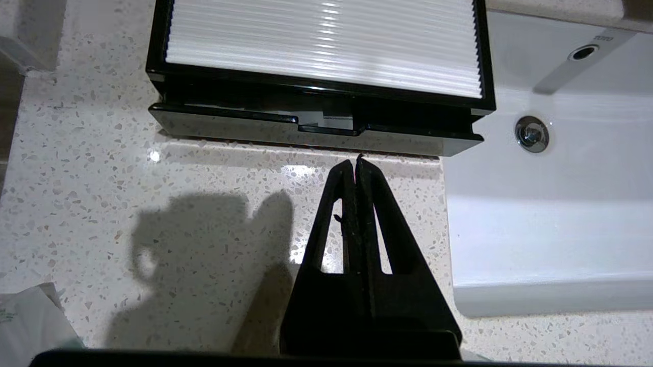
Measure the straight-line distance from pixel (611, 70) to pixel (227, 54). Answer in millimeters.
562 millimeters.
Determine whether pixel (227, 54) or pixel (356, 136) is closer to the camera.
Pixel (227, 54).
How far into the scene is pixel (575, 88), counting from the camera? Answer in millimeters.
510 millimeters.
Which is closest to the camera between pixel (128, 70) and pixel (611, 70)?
Pixel (128, 70).
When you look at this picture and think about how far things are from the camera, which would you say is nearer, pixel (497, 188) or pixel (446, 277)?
Pixel (446, 277).
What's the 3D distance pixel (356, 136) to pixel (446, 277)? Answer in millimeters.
127 millimeters.
